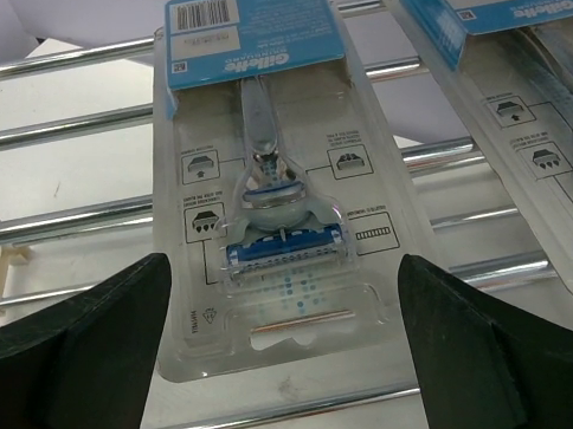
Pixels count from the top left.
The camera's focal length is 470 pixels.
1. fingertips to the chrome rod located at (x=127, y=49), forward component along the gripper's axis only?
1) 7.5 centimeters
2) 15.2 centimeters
2) 15.2 centimeters
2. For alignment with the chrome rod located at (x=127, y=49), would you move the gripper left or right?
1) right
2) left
2) left
